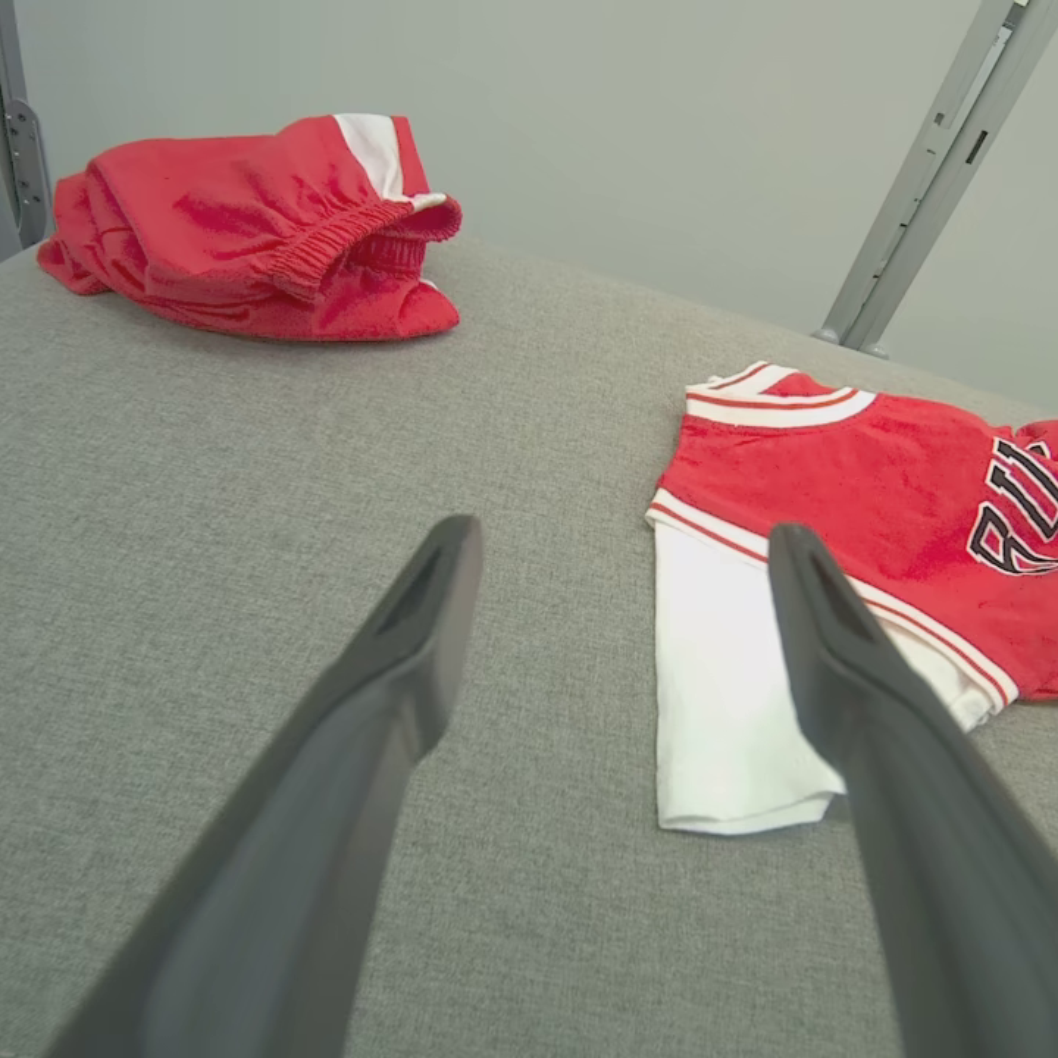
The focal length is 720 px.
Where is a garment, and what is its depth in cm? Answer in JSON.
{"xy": [259, 232], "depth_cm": 30.3}
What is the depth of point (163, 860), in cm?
18.3
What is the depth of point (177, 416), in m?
0.284
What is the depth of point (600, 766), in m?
0.227
